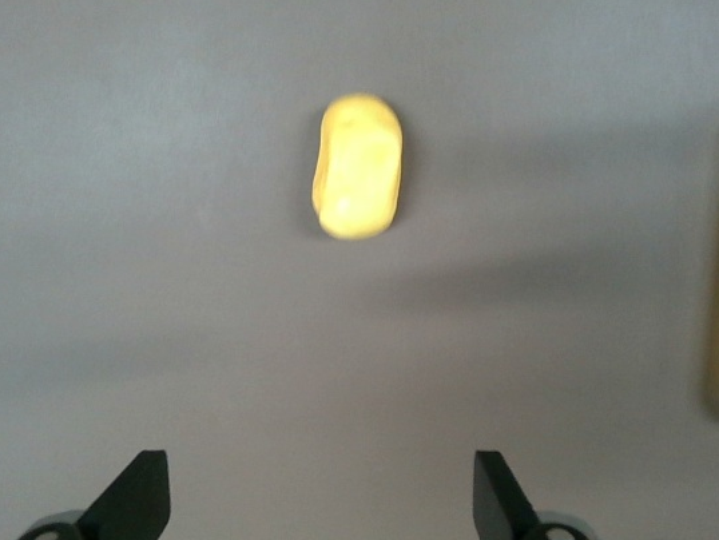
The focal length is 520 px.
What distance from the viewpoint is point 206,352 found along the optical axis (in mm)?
397

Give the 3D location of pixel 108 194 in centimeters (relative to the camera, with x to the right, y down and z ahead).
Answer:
(-17.9, -5.4, 36.9)

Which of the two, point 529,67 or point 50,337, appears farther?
point 50,337

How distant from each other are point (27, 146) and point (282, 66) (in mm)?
188

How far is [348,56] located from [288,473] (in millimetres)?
323

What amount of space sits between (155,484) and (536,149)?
0.319 metres

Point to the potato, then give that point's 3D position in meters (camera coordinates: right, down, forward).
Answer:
(358, 165), at (-0.001, -0.065, 0.326)

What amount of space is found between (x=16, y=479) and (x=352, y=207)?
14.53 inches

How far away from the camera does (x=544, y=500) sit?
16.71 inches

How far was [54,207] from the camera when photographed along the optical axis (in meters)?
0.371

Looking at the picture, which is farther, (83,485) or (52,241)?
(83,485)

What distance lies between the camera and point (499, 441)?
41.2cm

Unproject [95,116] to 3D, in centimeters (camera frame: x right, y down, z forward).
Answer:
(-18.2, -10.5, 35.7)

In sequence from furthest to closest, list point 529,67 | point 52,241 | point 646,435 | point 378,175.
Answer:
point 646,435 → point 52,241 → point 529,67 → point 378,175

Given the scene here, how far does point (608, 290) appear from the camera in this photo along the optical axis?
0.384 m

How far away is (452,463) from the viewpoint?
0.417 meters

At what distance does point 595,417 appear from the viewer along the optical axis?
1.333ft

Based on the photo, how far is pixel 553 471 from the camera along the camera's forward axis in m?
0.417
